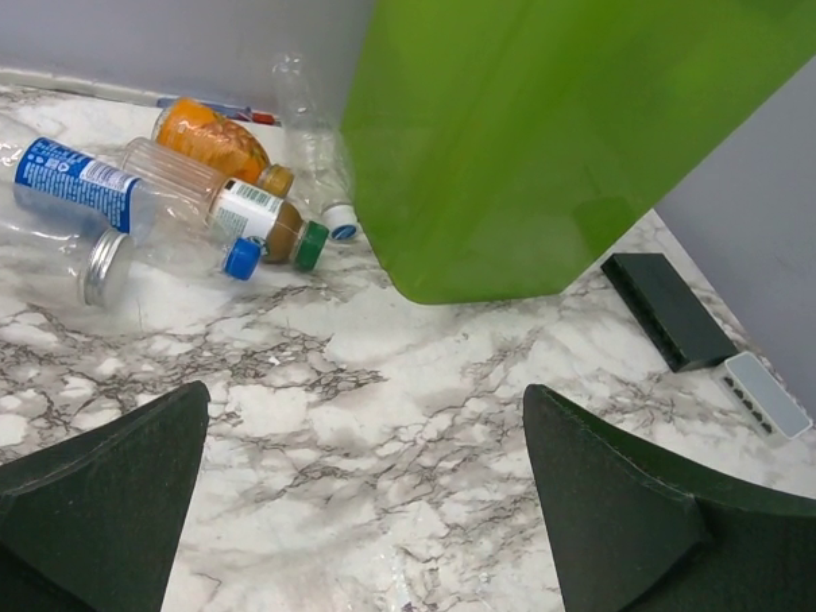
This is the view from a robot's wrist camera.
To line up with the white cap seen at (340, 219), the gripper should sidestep left.
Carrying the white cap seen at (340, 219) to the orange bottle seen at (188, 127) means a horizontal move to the left in the frame.
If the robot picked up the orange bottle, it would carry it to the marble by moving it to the right in the frame.
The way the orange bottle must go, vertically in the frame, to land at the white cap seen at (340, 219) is down.
